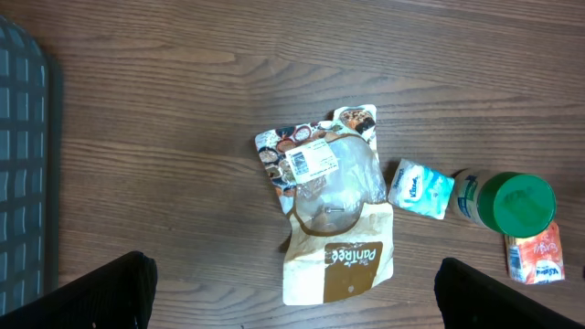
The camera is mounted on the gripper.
Estimate depth: the small barcode at 302,168. Answer in mm. A rough figure will do. Leave out the unit. Answer: 315
Estimate depth: the bottle at 505,200. Answer in mm. A rough figure will do. Leave out the unit. Answer: 293
Could you work out how far sideways the hand has to go to line up with the bottle at 505,200 in mm? A rough figure will do. Leave out the unit. Positive means right. Answer: 211
How far is the small barcode at 302,168 displaced sideways from the gripper fingers in mm? A rough figure will do. Leave out the unit. Count right as positive. Answer: 9
